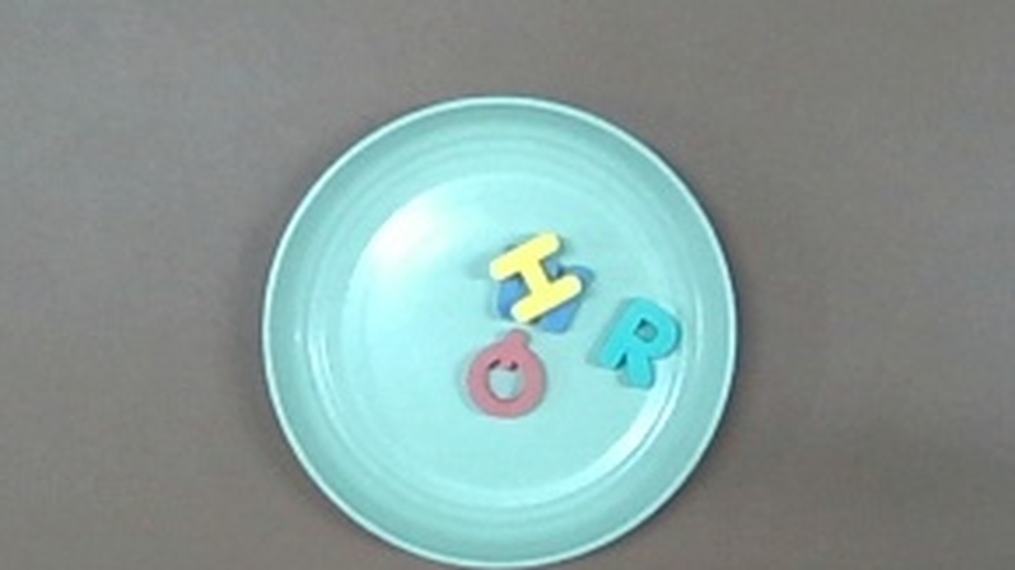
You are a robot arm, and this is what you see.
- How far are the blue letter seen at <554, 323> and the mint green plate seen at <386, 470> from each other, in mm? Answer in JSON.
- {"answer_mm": 97}
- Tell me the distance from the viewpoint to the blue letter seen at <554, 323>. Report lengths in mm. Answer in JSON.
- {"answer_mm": 591}
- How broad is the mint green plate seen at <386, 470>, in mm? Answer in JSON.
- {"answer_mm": 200}
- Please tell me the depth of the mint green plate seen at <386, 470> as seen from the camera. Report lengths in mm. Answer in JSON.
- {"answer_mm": 595}
